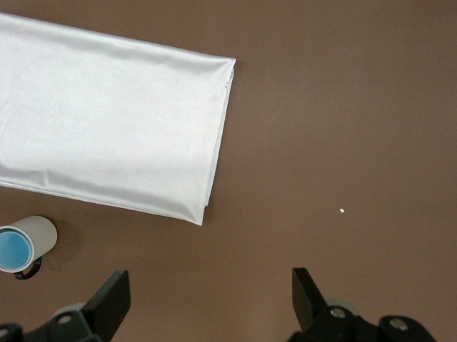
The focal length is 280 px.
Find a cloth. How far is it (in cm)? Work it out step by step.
Pixel: (111, 120)
Edges: (86, 200), (118, 37)
Span in the image = sqrt((118 - 86)^2 + (200 - 37)^2) = 166 px
Real span ≈ 34.6 cm
Distance from the camera = focal length * real span / span in the image = 280 * 34.6 / 166 = 58.4 cm
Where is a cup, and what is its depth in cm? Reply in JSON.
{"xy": [26, 239], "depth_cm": 52.4}
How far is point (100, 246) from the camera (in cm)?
61.1
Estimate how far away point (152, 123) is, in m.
0.574
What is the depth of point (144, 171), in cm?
58.5
